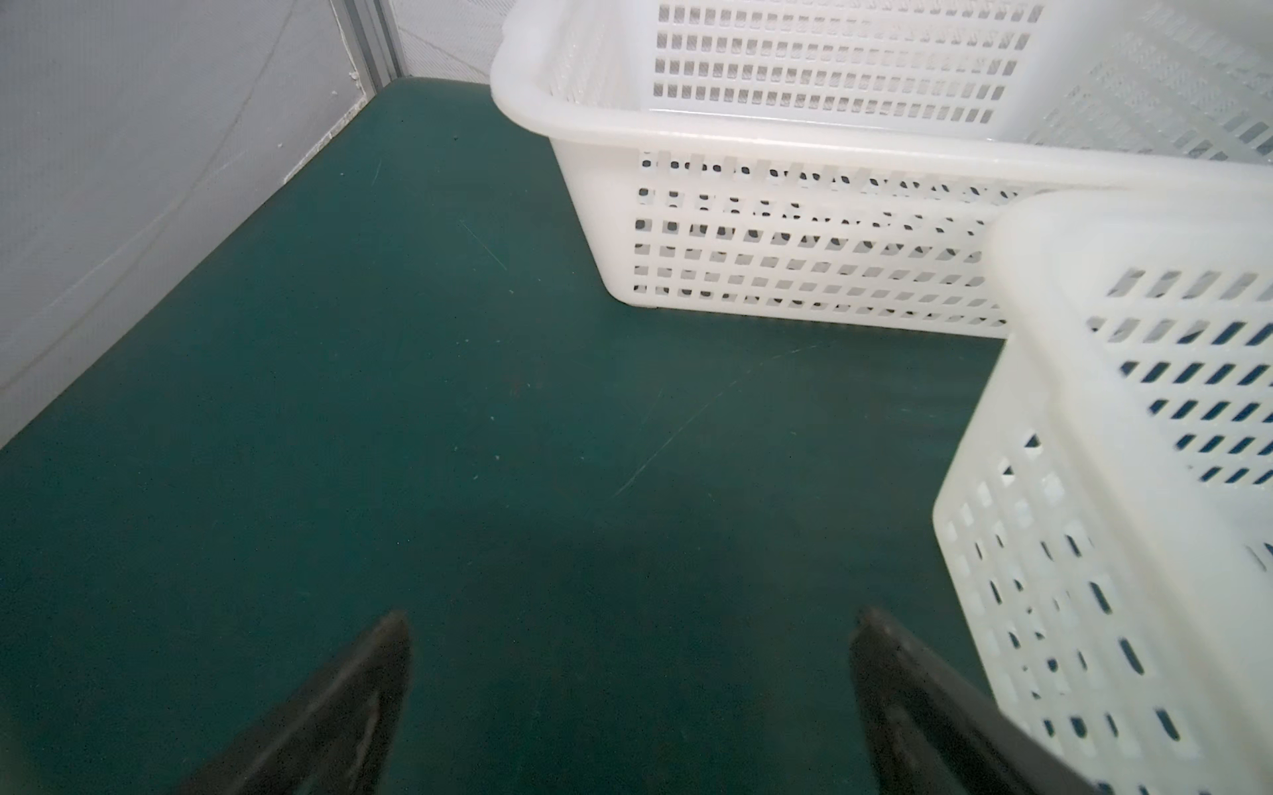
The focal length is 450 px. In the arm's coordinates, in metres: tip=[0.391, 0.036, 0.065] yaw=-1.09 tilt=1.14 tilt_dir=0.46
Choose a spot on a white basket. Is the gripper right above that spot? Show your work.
White basket: at (1102, 515)
Spot straight below the gripper: (623, 675)
Gap right in the picture ≈ 0.073 m
Gap up in the picture ≈ 0.008 m
Picture right, in the arm's axes = (cos(yaw), sin(yaw)) = (cos(-1.09), sin(-1.09)) = (0.462, -0.887)
Picture up, in the arm's axes = (-sin(yaw), cos(yaw)) = (0.887, 0.462)
Move = gap right × picture right + gap up × picture up = 0.073 × (0.462, -0.887) + 0.008 × (0.887, 0.462) = (0.041, -0.061) m
Target = tip + move = (0.391, 0.036) + (0.041, -0.061) = (0.432, -0.025) m
Distance to move = √(0.041² + (-0.061)²) = 0.073 m
Lined up (within 0.02 m)? 0.073 ≥ 0.02, so no
